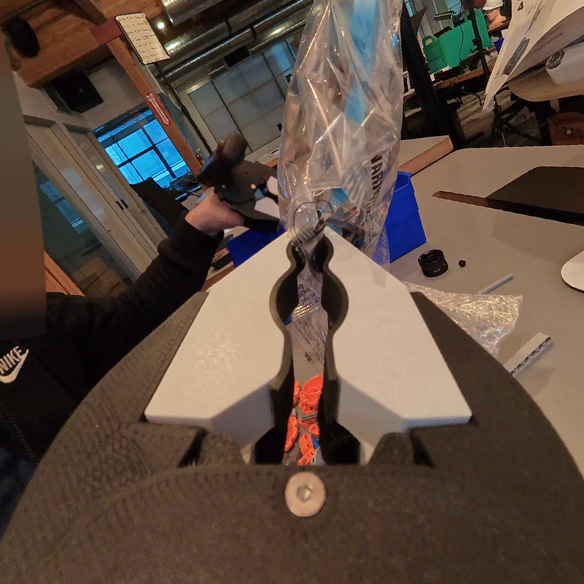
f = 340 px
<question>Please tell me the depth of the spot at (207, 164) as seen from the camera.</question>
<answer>Roughly 0.450 meters.</answer>
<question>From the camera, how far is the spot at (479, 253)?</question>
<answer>Roughly 0.384 meters.</answer>
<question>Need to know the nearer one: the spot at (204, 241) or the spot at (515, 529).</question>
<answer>The spot at (515, 529).</answer>
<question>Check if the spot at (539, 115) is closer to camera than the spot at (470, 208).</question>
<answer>No.</answer>
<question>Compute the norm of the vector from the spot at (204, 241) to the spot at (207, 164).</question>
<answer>Roughly 0.168 meters.</answer>
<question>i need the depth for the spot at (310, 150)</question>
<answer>Roughly 0.117 meters.</answer>
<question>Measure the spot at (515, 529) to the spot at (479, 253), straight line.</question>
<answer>Roughly 0.395 meters.</answer>
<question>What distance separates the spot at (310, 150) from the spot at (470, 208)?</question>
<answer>Roughly 0.452 meters.</answer>
